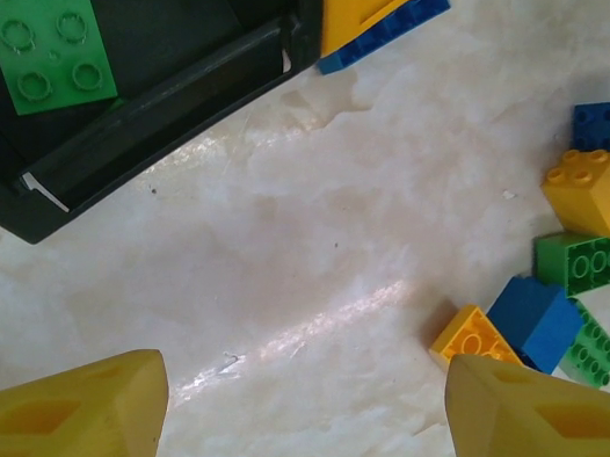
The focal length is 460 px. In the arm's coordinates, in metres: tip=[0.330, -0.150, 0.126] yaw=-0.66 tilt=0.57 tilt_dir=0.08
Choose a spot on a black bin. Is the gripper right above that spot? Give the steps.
Black bin: at (161, 89)
Where the gripper would land: (194, 269)
Gap right in the image ≈ -0.019 m
Gap up in the image ≈ 0.067 m
Image right, in the arm's axes = (cos(yaw), sin(yaw)) = (cos(-0.66), sin(-0.66)) = (0.790, -0.613)
Image up, in the arm's axes = (-sin(yaw), cos(yaw)) = (0.613, 0.790)
Move = gap right * image right + gap up * image up = -0.019 * (0.790, -0.613) + 0.067 * (0.613, 0.790) = (0.026, 0.065) m
Target = tip + move = (0.330, -0.150) + (0.026, 0.065) = (0.356, -0.085) m
Distance to move = sqrt(0.026^2 + 0.065^2) = 0.070 m
Lined up (within 0.02 m)? 0.070 >= 0.02, so no
